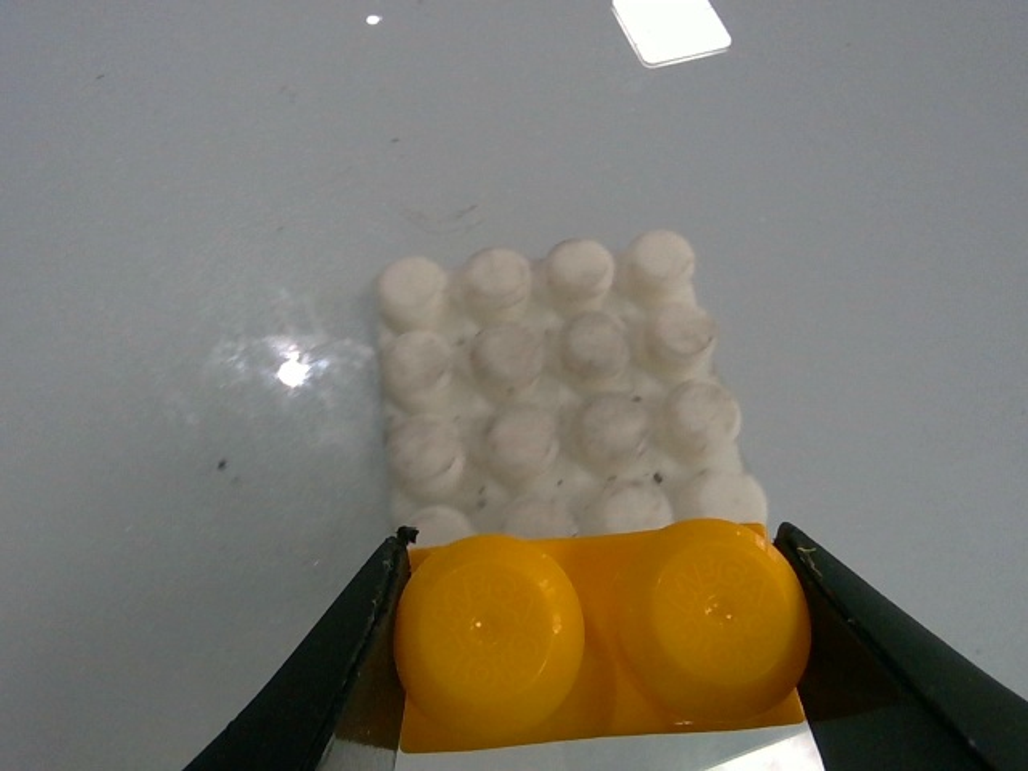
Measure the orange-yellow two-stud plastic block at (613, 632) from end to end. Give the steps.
True size ≈ 5.5 cm
Endpoints: (395, 648), (806, 618)
Size in the image = √((806 − 395)² + (648 − 618)²) = 412 px
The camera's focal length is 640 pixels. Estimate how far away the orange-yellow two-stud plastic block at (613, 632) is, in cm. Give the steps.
Distance = focal length × true size / size in the image = 640 × 5.5 / 412 = 8.5 cm
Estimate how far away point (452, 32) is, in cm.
32.5
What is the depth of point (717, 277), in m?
0.271
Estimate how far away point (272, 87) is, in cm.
30.8
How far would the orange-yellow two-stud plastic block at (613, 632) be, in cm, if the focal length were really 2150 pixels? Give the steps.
Distance = focal length × true size / size in the image = 2150 × 5.5 / 412 = 28.7 cm
